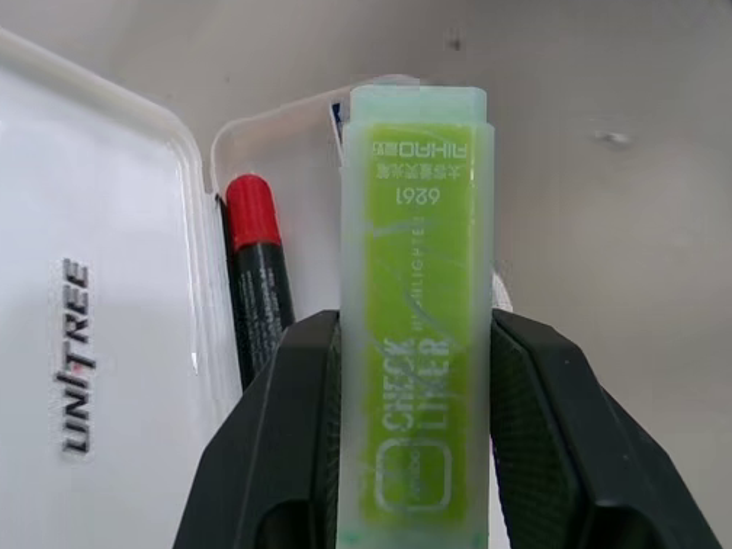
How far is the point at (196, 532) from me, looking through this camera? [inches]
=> Approximately 2.2 in.
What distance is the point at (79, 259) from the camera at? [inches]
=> I'd estimate 6.4 in.
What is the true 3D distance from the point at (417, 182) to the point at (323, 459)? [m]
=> Roughly 0.049 m.
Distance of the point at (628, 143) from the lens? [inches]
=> 8.0 in.
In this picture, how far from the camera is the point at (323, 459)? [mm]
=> 61 mm or so.
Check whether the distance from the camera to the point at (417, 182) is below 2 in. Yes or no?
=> no
